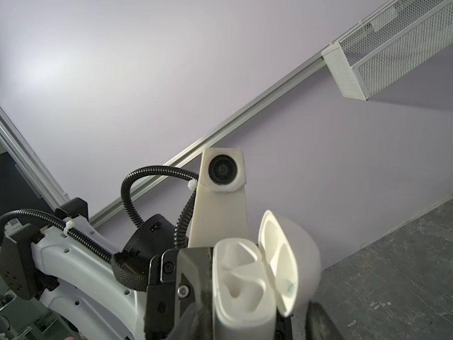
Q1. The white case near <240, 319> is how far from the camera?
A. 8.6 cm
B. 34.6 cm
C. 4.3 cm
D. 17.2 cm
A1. A. 8.6 cm

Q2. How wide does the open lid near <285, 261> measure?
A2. 2.1 cm.

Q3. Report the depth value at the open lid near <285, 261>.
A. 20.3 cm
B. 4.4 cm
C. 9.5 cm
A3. C. 9.5 cm

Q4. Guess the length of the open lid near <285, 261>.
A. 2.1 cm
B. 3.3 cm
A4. B. 3.3 cm

